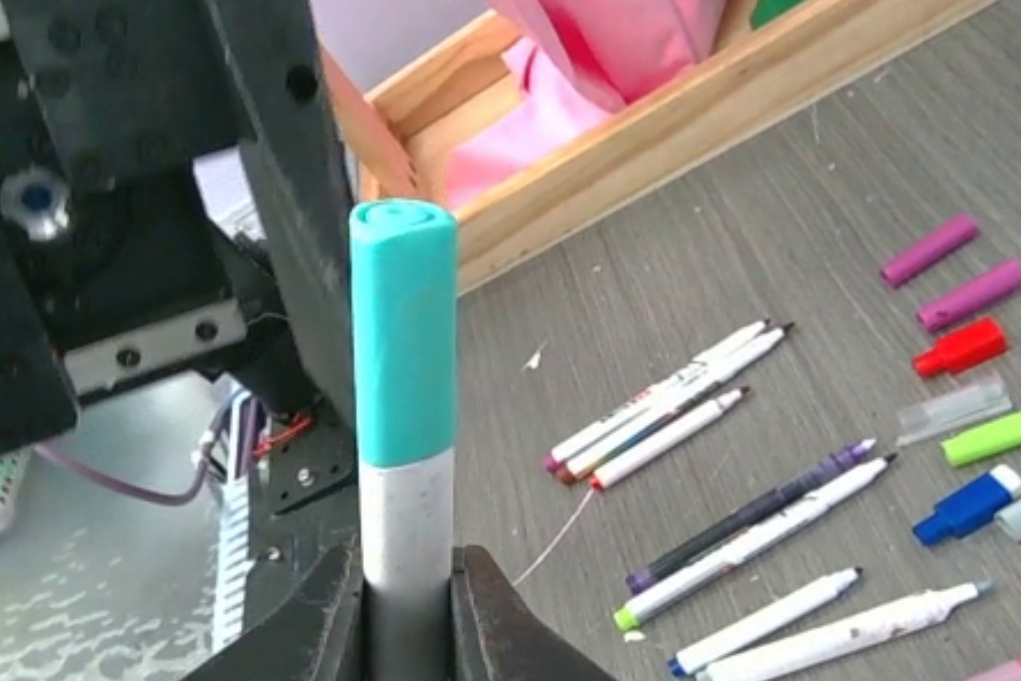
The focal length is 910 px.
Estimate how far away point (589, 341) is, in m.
0.511
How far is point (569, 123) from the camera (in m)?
0.578
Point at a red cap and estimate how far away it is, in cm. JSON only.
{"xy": [978, 339], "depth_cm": 36.8}
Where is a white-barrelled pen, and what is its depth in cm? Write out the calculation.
Position in the image: (826, 590)
Opposite edges: (671, 671), (861, 571)
Span in pixels = √((861 - 671)² + (671 - 571)²) = 215 px
Physical span ≈ 8.3 cm
Distance = focal length · physical span / span in pixels = 910 · 8.3 / 215 = 35.1 cm
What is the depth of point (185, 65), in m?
0.196
